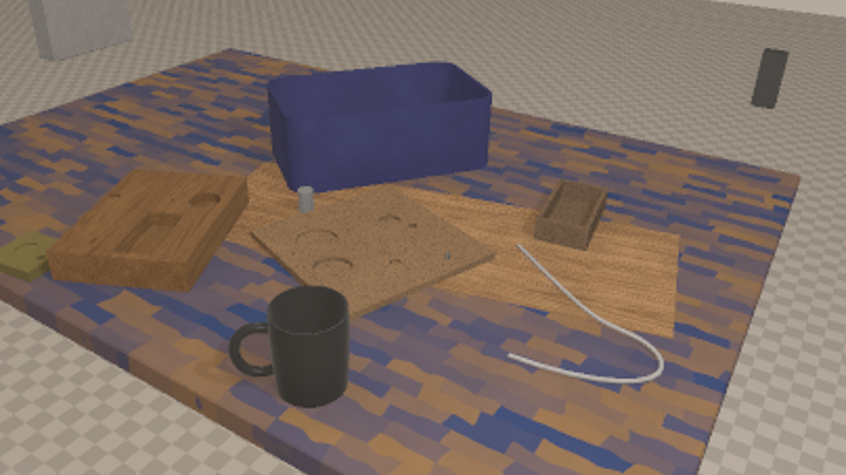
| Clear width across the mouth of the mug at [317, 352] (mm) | 71 |
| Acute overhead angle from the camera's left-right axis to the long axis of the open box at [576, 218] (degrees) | 67 |
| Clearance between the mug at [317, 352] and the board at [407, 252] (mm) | 55 |
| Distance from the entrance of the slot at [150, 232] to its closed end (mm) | 19 |
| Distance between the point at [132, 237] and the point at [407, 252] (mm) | 325 |
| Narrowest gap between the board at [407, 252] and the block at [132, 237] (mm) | 30 |
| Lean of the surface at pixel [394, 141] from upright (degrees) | 0 |
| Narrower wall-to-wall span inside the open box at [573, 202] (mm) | 55 |
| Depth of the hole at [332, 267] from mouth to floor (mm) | 6 |
